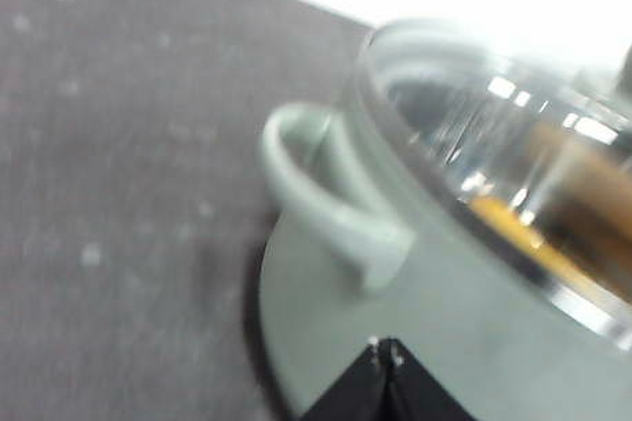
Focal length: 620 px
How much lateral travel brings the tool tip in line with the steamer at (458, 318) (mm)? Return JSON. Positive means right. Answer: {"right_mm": 23}
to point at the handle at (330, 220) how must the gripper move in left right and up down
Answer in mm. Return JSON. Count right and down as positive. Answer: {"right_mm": -17, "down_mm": -9}
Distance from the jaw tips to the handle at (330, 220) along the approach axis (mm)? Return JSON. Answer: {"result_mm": 66}
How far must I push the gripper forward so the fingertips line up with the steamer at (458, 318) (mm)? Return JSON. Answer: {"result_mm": 58}
